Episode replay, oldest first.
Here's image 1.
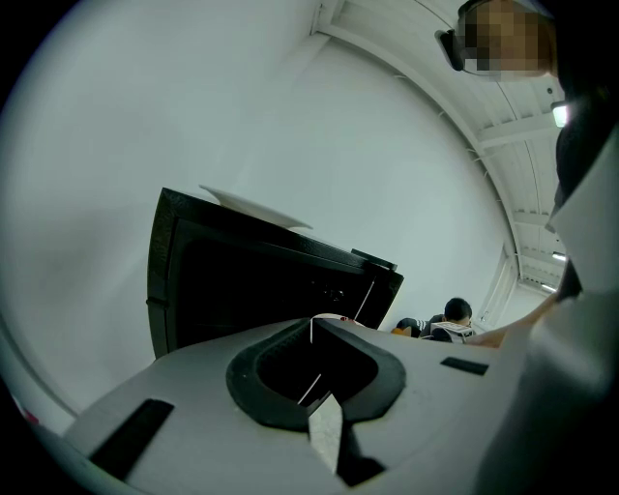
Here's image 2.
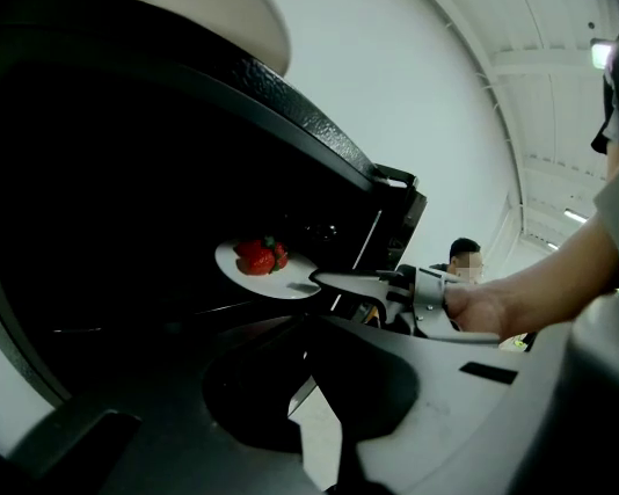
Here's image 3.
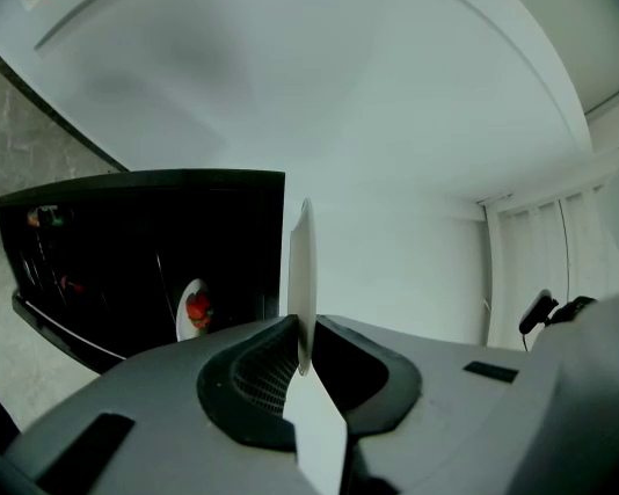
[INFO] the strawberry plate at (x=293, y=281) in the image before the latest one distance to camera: 9 in
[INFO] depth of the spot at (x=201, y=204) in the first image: 4 in
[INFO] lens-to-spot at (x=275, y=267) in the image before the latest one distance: 9 in
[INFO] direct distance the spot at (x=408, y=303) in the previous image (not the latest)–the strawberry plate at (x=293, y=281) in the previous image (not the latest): 5 in
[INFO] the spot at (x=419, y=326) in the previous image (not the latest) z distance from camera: 5 in
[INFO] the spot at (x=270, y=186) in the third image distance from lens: 7 in
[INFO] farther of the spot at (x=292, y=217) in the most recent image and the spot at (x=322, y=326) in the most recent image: the spot at (x=292, y=217) in the most recent image
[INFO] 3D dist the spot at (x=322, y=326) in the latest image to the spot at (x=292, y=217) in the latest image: 35 in
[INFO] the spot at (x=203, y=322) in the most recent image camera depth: 12 in
